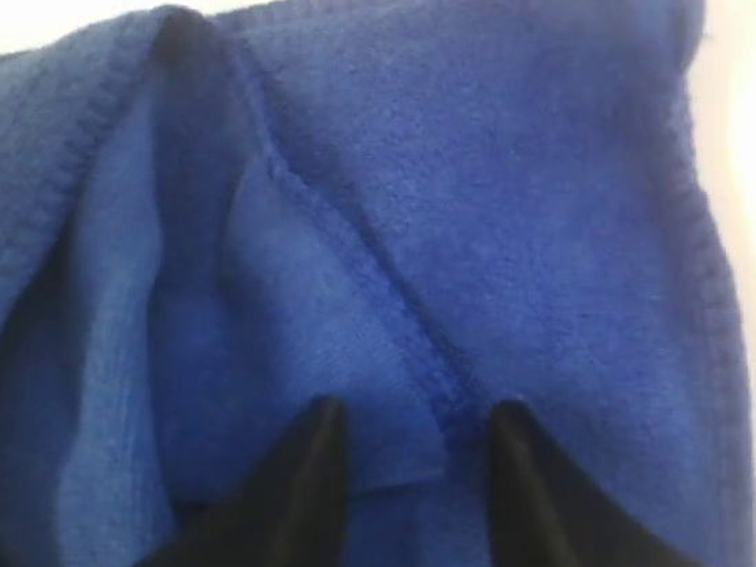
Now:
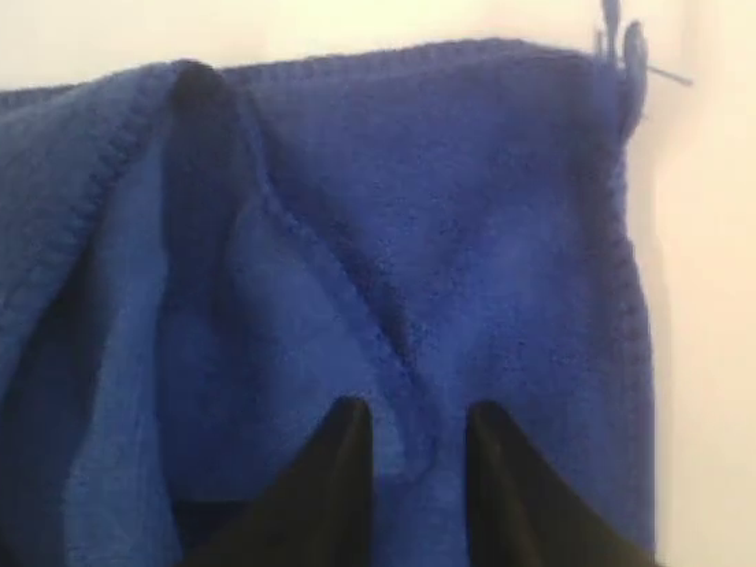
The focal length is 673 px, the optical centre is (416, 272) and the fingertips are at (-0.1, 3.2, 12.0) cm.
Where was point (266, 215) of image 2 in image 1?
[271, 180]
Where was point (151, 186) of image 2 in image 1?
[139, 153]
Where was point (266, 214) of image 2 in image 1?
[271, 178]
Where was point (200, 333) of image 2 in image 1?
[206, 318]
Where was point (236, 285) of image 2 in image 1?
[241, 262]
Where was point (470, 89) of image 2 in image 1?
[494, 18]
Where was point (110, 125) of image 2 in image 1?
[86, 84]
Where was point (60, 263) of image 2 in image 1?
[34, 244]
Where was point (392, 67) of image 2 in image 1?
out of view
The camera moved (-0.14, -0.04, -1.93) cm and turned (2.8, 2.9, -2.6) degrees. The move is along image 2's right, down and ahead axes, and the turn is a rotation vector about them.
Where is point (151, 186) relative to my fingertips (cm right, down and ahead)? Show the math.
Same point in image 1: (139, 153)
Lens distortion: small
With the camera's turn undone = (139, 153) rotated by (-2.8, -2.9, 2.6) degrees = (106, 171)
Shift in x = 106 - 151 = -45 px
Pixels from centre = 106 - 416 = -310 px
Depth = (focal length × move right - pixels from centre × move ahead) / shift = (673 × (-0.14) - (-310) × (-1.93)) / (-45) = (-94.22 - 598.3) / (-45) = -692.52 / (-45) = 15.4 cm
Right of the camera = (x - centre x) × depth / focal length = (151 - 416) × 15.4 / 673 = -6.1 cm
Down from the camera = (y - centre y) × depth / focal length = (186 - 272) × 15.4 / 673 = -2.0 cm
Offset = (right, down, depth) - fingertips = (-6.1, -2.0, 15.4) - (-0.1, 3.2, 12.0) = (-6.0, -5.2, 3.4) cm
Between the fingers? no
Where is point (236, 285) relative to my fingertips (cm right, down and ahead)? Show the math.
Same point in image 1: (241, 262)
Lens distortion: small
With the camera's turn undone = (241, 262) rotated by (-2.8, -2.9, 2.6) degrees = (204, 286)
Shift in x = 204 - 236 = -32 px
Pixels from centre = 204 - 416 = -212 px
Depth = (focal length × move right - pixels from centre × move ahead) / shift = (673 × (-0.14) - (-212) × (-1.93)) / (-32) = (-94.22 - 409.16) / (-32) = -503.38 / (-32) = 15.7 cm
Right of the camera = (x - centre x) × depth / focal length = (236 - 416) × 15.7 / 673 = -4.2 cm
Down from the camera = (y - centre y) × depth / focal length = (285 - 272) × 15.7 / 673 = 0.3 cm
Offset = (right, down, depth) - fingertips = (-4.2, 0.3, 15.7) - (-0.1, 3.2, 12.0) = (-4.1, -2.9, 3.7) cm
Between the fingers? no
